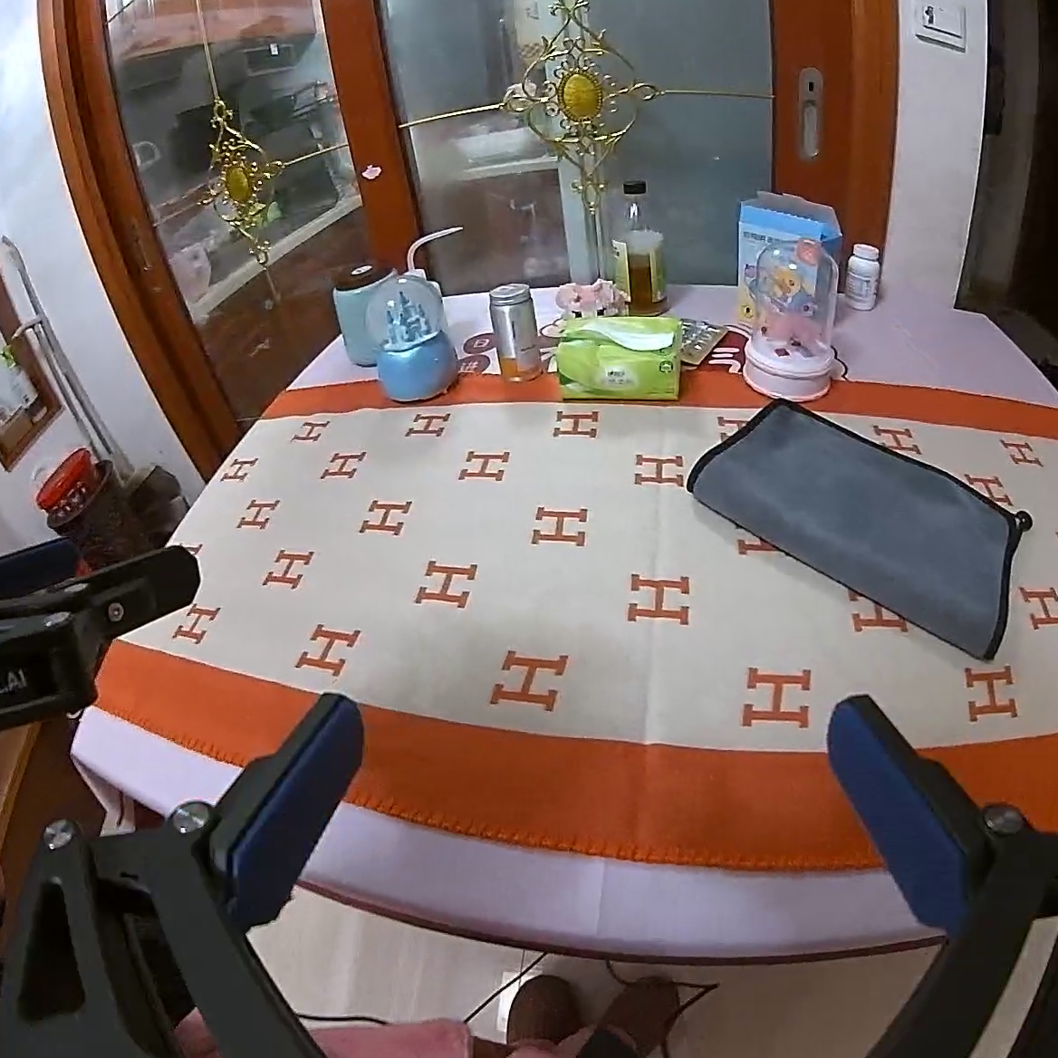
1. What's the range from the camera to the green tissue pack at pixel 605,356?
around 57.9 centimetres
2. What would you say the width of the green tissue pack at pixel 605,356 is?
around 13.4 centimetres
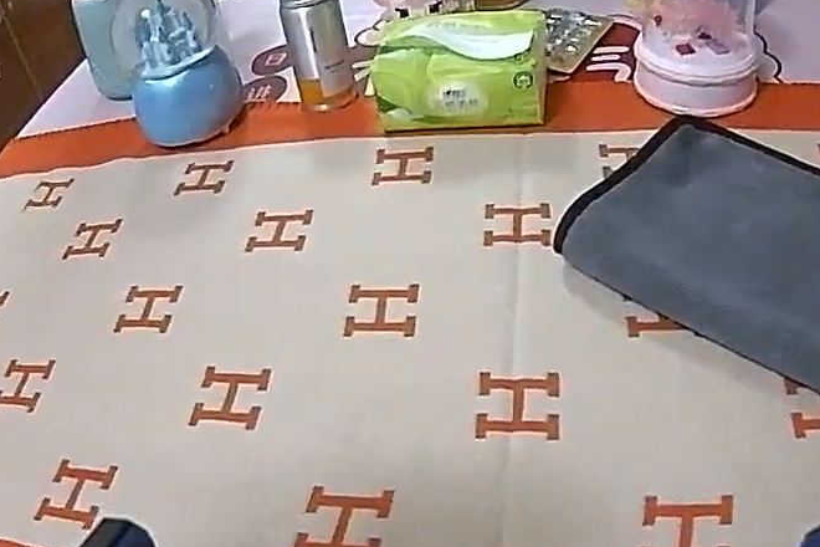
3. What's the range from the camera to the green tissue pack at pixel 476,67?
around 57.1 centimetres
